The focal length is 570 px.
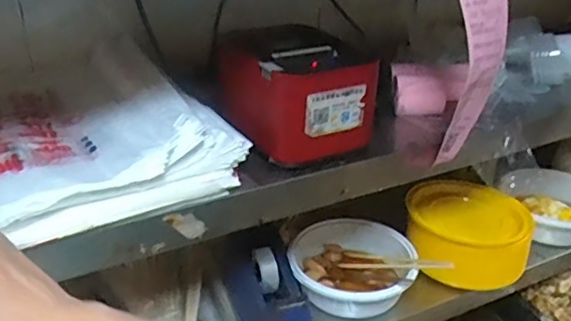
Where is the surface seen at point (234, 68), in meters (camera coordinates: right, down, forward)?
(-0.051, -0.092, 0.570)

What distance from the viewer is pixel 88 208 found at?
47.8cm

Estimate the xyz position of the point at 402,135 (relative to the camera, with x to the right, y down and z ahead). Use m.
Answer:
(0.136, -0.029, 0.668)

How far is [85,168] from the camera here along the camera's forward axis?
1.633 feet

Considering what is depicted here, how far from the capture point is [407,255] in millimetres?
778

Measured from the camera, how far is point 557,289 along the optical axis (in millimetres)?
949

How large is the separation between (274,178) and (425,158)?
177mm

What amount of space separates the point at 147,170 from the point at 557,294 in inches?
29.92

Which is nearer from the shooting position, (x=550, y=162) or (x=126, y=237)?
(x=126, y=237)

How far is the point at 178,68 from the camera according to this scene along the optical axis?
729 mm

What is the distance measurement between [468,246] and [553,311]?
0.29 meters

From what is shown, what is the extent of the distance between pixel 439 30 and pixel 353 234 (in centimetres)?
34.9

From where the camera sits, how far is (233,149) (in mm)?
537

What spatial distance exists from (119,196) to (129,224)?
3.1cm

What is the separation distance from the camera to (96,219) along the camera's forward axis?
474 millimetres

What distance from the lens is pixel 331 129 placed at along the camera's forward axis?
562mm

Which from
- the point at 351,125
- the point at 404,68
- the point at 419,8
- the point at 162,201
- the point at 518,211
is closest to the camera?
the point at 162,201

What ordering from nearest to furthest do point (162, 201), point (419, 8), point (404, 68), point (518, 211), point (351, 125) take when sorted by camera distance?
point (162, 201) → point (351, 125) → point (404, 68) → point (518, 211) → point (419, 8)

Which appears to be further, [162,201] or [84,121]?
[84,121]

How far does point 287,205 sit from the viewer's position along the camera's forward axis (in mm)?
572

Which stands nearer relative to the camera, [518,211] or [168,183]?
[168,183]

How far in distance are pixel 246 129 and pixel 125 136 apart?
119 mm

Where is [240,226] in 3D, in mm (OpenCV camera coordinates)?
(-43, 64, 552)
